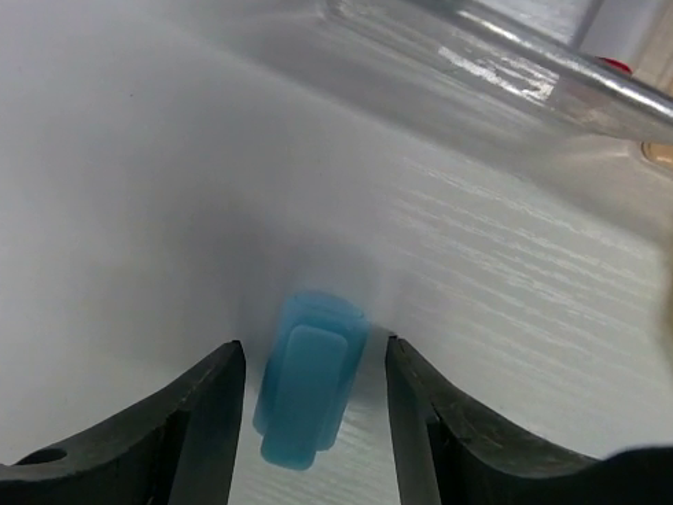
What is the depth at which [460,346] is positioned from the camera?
0.148 metres

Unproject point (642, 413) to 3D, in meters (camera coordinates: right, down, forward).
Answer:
(0.086, 0.045, 0.150)

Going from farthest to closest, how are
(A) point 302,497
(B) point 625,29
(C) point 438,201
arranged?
(A) point 302,497, (C) point 438,201, (B) point 625,29

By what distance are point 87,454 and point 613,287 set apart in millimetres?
129

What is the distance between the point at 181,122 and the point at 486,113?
0.249 ft

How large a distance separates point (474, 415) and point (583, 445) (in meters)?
0.084

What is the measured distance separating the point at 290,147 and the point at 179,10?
0.137ft

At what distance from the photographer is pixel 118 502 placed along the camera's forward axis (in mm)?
63

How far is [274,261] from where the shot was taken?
0.476ft

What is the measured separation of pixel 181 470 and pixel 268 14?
103 millimetres

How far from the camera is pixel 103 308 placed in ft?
0.493

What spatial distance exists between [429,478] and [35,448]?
134mm

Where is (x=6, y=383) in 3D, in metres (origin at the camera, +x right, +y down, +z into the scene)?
(-0.098, 0.039, 0.157)

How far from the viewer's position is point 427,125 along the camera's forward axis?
0.445 feet

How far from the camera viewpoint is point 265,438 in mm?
144

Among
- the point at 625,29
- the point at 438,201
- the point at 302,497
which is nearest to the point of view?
the point at 625,29

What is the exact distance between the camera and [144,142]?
14.0 centimetres

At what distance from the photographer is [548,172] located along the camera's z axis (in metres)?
0.137

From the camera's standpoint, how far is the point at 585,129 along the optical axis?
0.440ft

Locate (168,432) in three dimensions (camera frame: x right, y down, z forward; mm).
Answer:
(-27, 29, 85)

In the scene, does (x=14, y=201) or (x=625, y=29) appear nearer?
(x=625, y=29)

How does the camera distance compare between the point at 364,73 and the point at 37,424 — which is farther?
the point at 37,424
